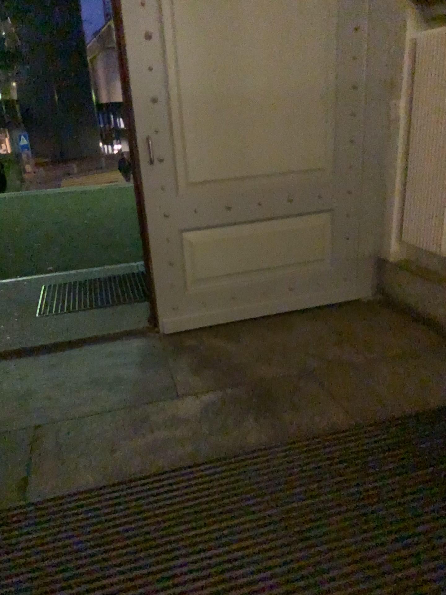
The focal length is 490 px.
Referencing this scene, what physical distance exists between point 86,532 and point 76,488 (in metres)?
0.22

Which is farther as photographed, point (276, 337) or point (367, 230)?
point (367, 230)

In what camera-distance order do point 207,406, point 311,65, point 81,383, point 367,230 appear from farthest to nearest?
point 367,230, point 311,65, point 81,383, point 207,406

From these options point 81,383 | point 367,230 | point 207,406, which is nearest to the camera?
point 207,406

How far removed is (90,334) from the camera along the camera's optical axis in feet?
10.2

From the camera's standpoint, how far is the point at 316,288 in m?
3.28

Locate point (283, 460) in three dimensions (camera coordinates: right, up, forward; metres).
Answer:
(0.25, -0.67, 1.95)

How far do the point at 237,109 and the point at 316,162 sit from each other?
0.59 metres

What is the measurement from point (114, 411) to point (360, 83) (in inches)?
90.5

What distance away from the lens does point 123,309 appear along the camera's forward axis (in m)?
3.45

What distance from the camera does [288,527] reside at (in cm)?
166

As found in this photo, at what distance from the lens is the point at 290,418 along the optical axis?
221cm

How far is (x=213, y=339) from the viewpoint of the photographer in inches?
117

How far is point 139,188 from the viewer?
2.78 meters

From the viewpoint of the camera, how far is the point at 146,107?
2.64 metres

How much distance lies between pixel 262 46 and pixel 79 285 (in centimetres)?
228

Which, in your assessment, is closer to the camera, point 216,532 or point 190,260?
point 216,532

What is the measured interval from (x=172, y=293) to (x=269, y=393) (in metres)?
0.96

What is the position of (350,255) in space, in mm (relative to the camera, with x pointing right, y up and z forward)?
(860, 236, 3264)

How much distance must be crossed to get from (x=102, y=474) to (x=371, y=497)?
1025 mm

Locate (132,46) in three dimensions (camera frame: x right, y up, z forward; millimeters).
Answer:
(-467, 1275, 2551)

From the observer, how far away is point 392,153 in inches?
120
